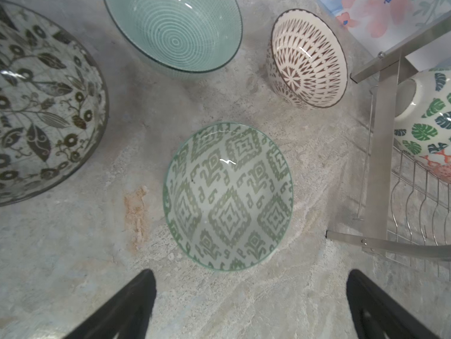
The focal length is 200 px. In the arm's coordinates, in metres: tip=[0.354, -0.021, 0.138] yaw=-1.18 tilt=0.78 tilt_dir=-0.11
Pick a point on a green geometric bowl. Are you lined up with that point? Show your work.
Green geometric bowl: pixel (229, 195)
Going straight down, the gripper lands at: (207, 248)
Gap right in the image ≈ 0.030 m
Gap up in the image ≈ 0.045 m
Image right, in the arm's axes = (cos(yaw), sin(yaw)) = (cos(-1.18), sin(-1.18)) = (0.381, -0.925)
Image up, in the arm's axes = (-sin(yaw), cos(yaw)) = (0.925, 0.381)
Move = gap right · image right + gap up · image up = 0.030 · (0.381, -0.925) + 0.045 · (0.925, 0.381) = (0.053, -0.011) m
Goal = tip + move = (0.354, -0.021) + (0.053, -0.011) = (0.407, -0.032) m
Distance to move = √(0.053² + (-0.011)²) = 0.054 m
Lined up (within 0.02 m)? 0.054 ≥ 0.02, so no
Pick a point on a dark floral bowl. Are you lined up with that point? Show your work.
Dark floral bowl: pixel (28, 106)
Going straight down, the gripper lands at: (207, 248)
Gap right in the image ≈ -0.139 m
Gap up in the image ≈ 0.105 m
Image right, in the arm's axes = (cos(yaw), sin(yaw)) = (cos(-1.18), sin(-1.18)) = (0.381, -0.925)
Image up, in the arm's axes = (-sin(yaw), cos(yaw)) = (0.925, 0.381)
Move = gap right · image right + gap up · image up = -0.139 · (0.381, -0.925) + 0.105 · (0.925, 0.381) = (0.044, 0.169) m
Goal = tip + move = (0.354, -0.021) + (0.044, 0.169) = (0.398, 0.148) m
Distance to move = √(0.044² + 0.169²) = 0.175 m
Lined up (within 0.02 m)? 0.175 ≥ 0.02, so no
